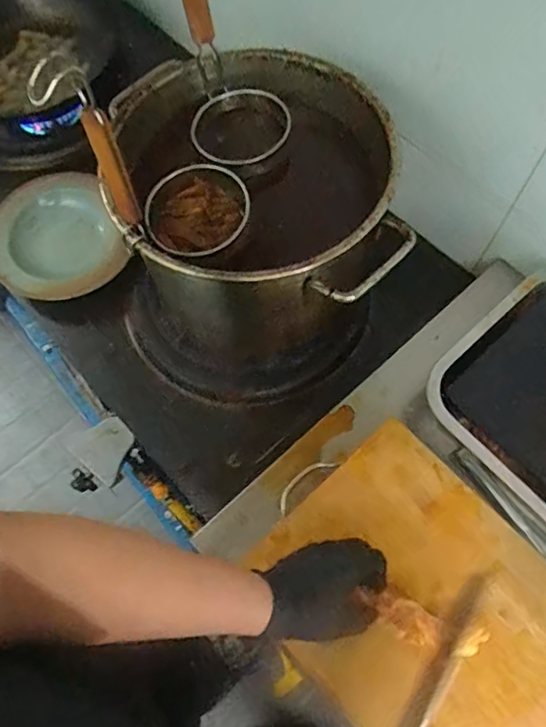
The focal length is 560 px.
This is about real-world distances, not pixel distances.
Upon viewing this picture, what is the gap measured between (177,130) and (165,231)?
16.6cm

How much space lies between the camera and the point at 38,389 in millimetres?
1463

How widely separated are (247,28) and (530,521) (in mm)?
775

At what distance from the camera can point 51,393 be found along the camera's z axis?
56.36 inches

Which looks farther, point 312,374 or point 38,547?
point 312,374

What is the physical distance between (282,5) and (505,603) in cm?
85.9

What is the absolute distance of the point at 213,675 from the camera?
0.44 meters

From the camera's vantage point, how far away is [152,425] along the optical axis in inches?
31.17

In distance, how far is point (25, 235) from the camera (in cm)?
81.6

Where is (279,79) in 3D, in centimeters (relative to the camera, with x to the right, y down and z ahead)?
(0.8, -34.2, 67.3)

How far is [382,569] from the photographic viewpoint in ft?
1.76

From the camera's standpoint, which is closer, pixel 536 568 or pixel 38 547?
pixel 38 547

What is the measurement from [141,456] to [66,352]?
620 mm

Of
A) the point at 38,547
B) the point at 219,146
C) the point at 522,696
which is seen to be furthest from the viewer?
the point at 219,146

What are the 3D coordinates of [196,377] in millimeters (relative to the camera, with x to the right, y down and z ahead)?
(-106, 20, 778)

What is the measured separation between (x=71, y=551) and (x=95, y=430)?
0.40 metres

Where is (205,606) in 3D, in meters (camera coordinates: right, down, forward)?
(-0.053, 0.189, 0.436)

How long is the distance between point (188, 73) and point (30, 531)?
1.742 ft

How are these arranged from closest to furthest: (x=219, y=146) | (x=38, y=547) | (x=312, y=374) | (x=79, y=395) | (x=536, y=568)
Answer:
(x=38, y=547)
(x=536, y=568)
(x=219, y=146)
(x=312, y=374)
(x=79, y=395)

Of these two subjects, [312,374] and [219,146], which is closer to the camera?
[219,146]

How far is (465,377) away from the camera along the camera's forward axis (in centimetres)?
62.5

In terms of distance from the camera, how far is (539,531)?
1.985 ft

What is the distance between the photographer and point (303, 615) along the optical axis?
1.692ft
